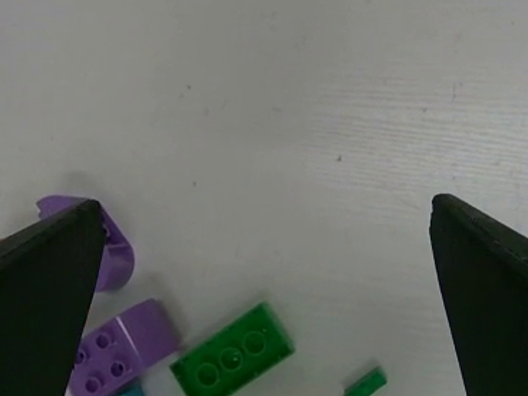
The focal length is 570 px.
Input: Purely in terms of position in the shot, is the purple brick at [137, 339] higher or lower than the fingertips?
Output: lower
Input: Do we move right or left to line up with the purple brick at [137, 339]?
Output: left
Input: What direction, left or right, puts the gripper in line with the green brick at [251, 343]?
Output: left
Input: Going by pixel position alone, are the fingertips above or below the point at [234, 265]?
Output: above
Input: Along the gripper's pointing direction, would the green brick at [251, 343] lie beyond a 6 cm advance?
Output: no
